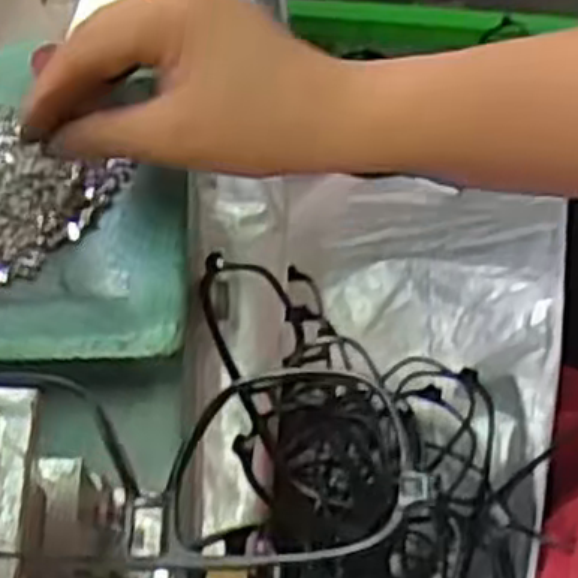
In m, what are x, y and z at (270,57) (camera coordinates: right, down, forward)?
(-0.007, -0.086, 0.387)

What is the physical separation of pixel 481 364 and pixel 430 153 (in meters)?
0.18

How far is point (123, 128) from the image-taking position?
0.39m

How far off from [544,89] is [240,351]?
175mm

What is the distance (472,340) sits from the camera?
0.59 meters

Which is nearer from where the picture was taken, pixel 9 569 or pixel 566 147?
pixel 9 569

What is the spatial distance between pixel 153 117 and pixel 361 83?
8.1 centimetres

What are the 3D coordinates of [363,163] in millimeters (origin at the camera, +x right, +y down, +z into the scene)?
(29, -49, 416)

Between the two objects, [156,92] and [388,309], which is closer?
[156,92]

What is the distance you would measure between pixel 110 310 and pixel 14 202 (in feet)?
0.23

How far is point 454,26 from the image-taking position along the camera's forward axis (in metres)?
1.05

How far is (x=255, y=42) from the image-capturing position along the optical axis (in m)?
0.39

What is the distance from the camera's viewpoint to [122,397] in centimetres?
42.8

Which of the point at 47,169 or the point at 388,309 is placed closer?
the point at 47,169

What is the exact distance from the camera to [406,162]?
1.388 ft

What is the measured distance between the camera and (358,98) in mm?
403

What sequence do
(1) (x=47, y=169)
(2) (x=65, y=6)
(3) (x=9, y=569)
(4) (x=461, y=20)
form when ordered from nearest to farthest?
(3) (x=9, y=569) → (1) (x=47, y=169) → (2) (x=65, y=6) → (4) (x=461, y=20)

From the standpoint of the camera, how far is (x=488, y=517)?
1.634 feet

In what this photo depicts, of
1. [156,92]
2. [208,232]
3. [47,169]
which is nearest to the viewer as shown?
[156,92]

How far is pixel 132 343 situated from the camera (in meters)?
0.41

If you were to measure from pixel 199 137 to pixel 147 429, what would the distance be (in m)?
0.12

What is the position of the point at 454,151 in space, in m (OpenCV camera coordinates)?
(0.065, -0.055, 0.426)

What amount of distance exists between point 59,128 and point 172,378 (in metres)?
0.11
